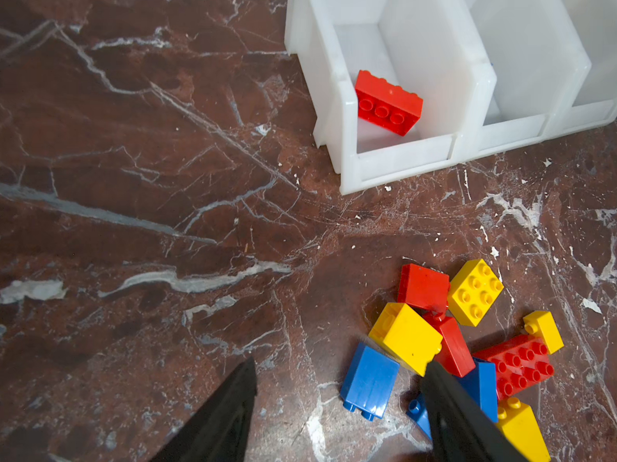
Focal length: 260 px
Input: Which has less clearance from the photo's bottom edge, the yellow brick at pixel <407, 337> or the small red lego at pixel <389, 105>?
Output: the yellow brick
Input: If you push the yellow brick at pixel <407, 337> toward the centre of the photo, on which side of it are you, right or left?
Output: right
